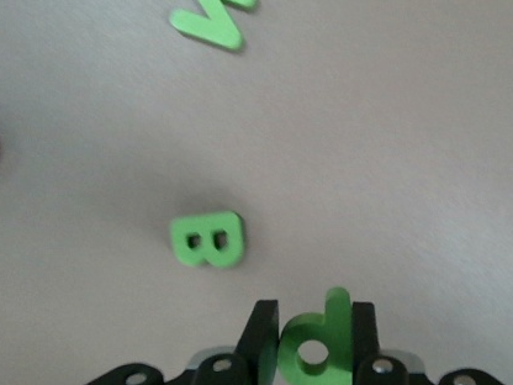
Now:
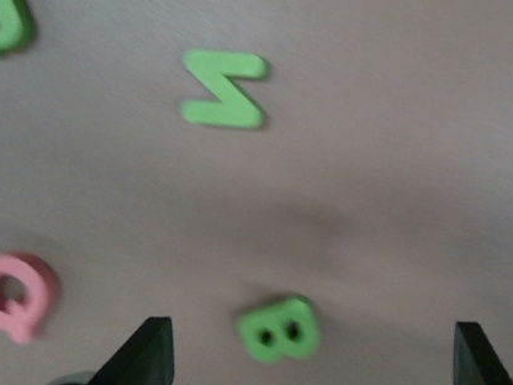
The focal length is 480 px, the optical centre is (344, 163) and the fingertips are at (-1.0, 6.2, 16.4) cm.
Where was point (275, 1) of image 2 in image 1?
out of view
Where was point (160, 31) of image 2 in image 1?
out of view
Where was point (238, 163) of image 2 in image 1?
[209, 77]
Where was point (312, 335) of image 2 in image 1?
[237, 247]
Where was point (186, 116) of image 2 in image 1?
[174, 23]
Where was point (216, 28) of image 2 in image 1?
out of view
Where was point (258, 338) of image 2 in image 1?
[186, 242]
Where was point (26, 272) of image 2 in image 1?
out of view
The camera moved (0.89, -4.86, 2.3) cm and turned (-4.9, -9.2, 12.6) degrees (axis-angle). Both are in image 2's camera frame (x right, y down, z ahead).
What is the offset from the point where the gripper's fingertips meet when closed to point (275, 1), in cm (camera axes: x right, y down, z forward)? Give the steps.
Same point in image 1: out of view, so can't triangulate
Estimated depth ≈ 19.8 cm
Right of the camera = (x − centre x) × depth ÷ focal length = (275 − 344) × 19.8 ÷ 480 = -2.8 cm
Down from the camera = (y − centre y) × depth ÷ focal length = (1 − 163) × 19.8 ÷ 480 = -6.7 cm
From the fingertips = (right, down, depth) − fingertips = (-2.8, -6.7, 19.8) − (-1.0, 6.2, 16.4) = (-1.8, -12.9, 3.4) cm
Between the fingers? no
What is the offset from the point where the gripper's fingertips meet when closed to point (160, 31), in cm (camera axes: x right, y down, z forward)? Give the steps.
Same point in image 1: out of view, so can't triangulate
Estimated depth ≈ 19.9 cm
Right of the camera = (x − centre x) × depth ÷ focal length = (160 − 344) × 19.9 ÷ 480 = -7.6 cm
Down from the camera = (y − centre y) × depth ÷ focal length = (31 − 163) × 19.9 ÷ 480 = -5.5 cm
From the fingertips = (right, down, depth) − fingertips = (-7.6, -5.5, 19.9) − (-1.0, 6.2, 16.4) = (-6.6, -11.7, 3.5) cm
Between the fingers? no
